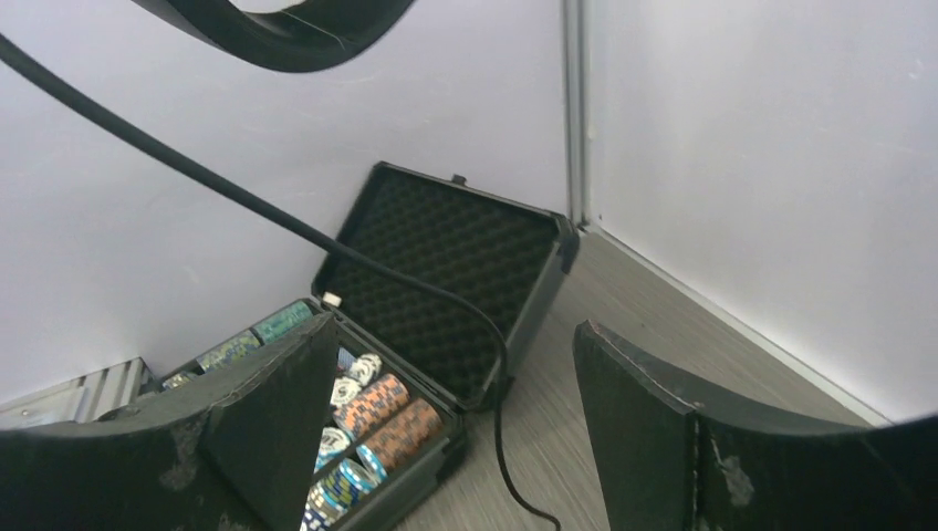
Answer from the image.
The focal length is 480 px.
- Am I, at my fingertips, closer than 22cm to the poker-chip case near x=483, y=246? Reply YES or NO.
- NO.
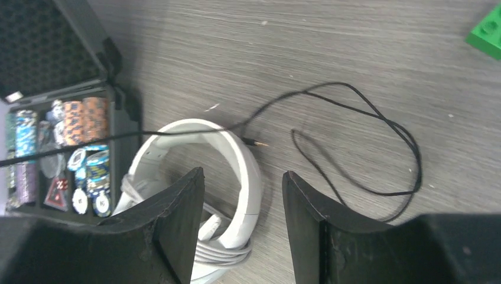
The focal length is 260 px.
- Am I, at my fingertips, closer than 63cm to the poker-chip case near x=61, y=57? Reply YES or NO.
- YES.
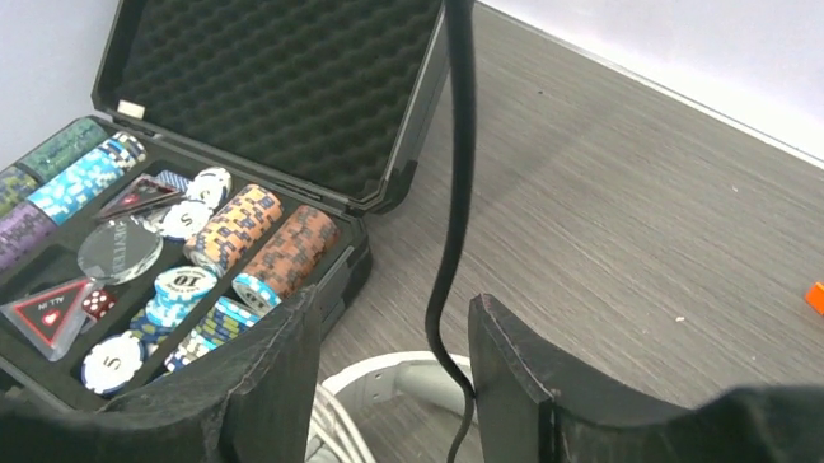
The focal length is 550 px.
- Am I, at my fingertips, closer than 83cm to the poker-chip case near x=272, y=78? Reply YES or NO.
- YES.
